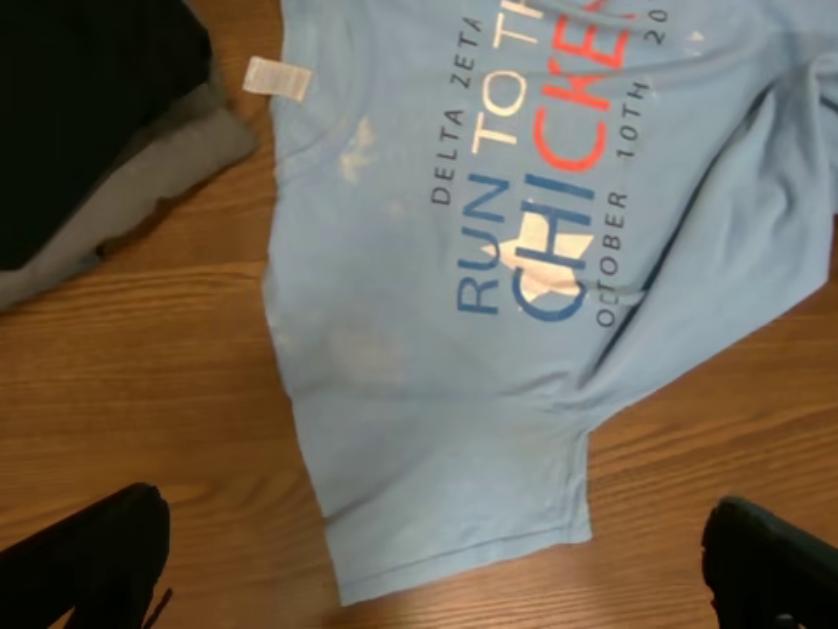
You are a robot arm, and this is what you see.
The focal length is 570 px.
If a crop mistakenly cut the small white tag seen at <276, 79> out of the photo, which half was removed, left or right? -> Left
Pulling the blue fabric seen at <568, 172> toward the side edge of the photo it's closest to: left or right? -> Right
